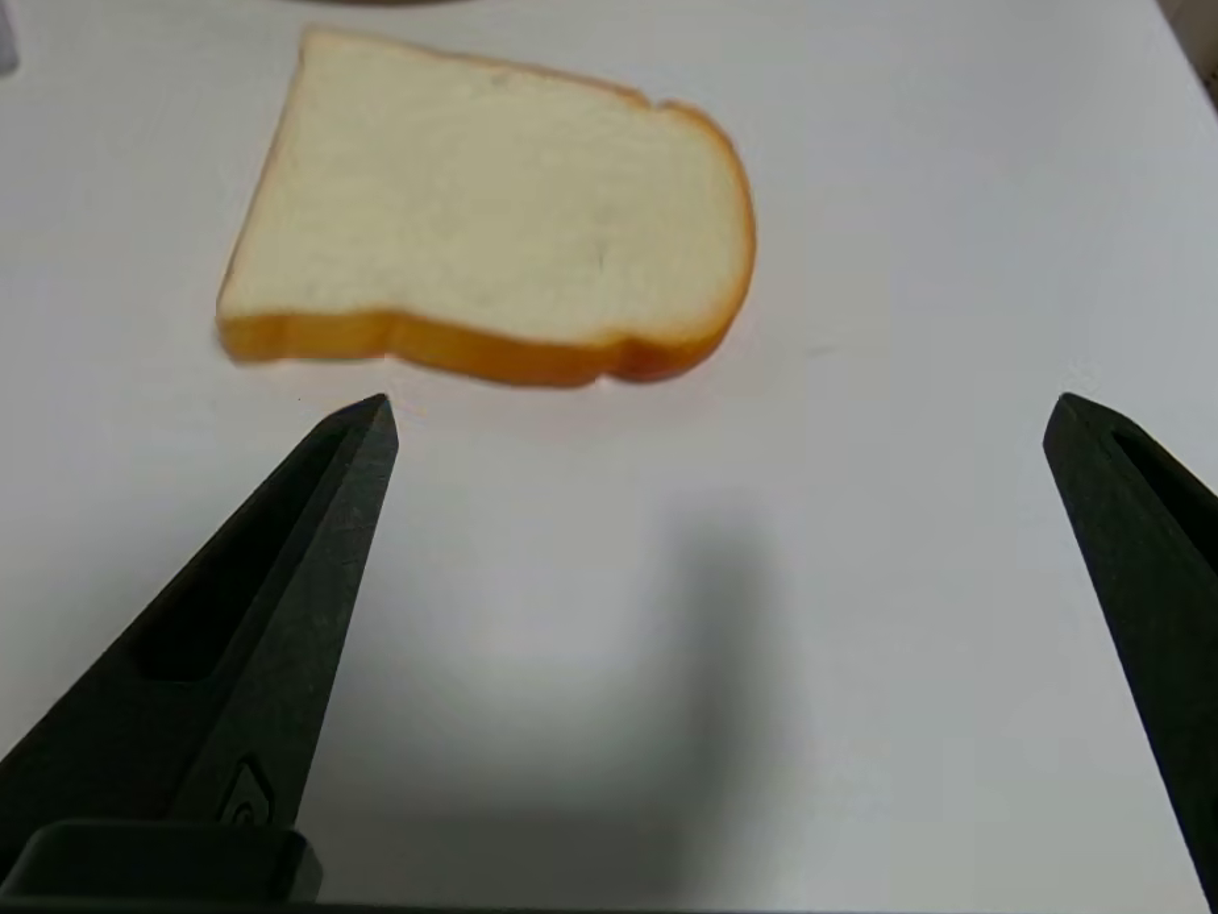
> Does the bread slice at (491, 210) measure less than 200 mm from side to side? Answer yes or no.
Yes.
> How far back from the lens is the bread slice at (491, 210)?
Roughly 235 mm.
